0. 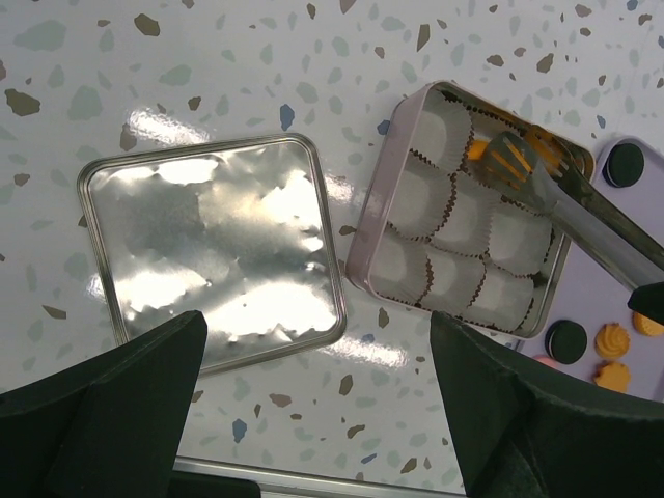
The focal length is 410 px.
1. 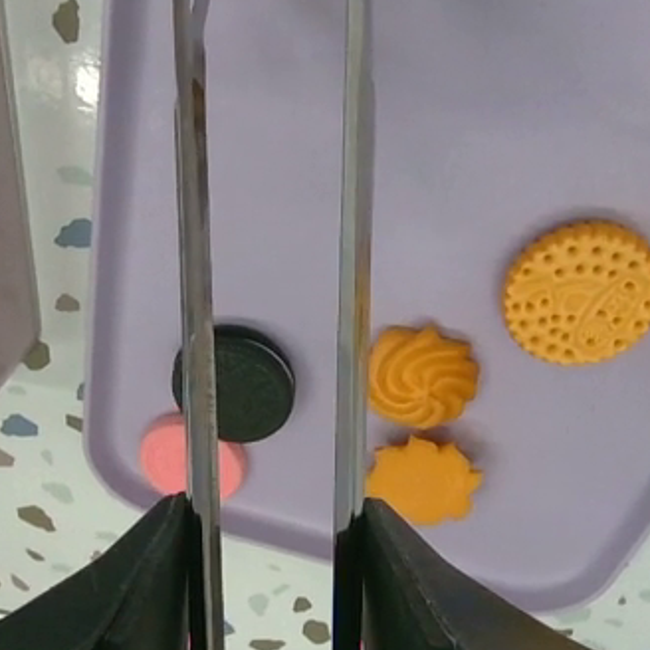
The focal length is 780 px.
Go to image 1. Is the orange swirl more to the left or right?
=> right
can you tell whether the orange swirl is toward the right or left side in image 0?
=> right
